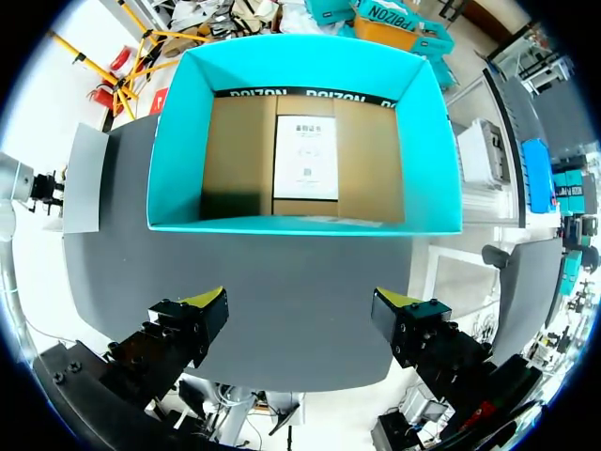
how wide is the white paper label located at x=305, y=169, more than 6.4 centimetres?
Yep
